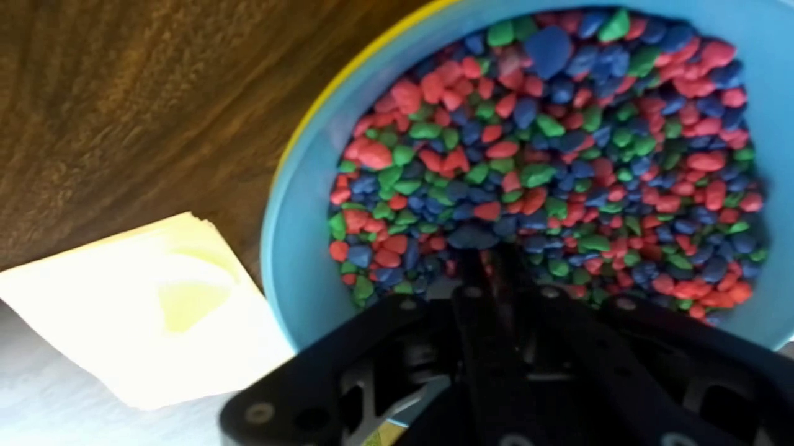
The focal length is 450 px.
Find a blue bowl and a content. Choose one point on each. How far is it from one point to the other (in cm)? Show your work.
Blue bowl: pixel (304, 247), depth ~ 14.5 cm
Content: pixel (546, 168), depth ~ 13.9 cm
Gap in the image plane ~ 7.9 cm
Depth gap = 14.5 - 13.9 = 0.6 cm
Straight-line distance = sqrt(gap in the image plane**2 + depth gap**2) = sqrt(7.9**2 + 0.6**2) = 7.9 cm
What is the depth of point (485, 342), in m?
0.097
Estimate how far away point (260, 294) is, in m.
0.237
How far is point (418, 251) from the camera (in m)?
0.169
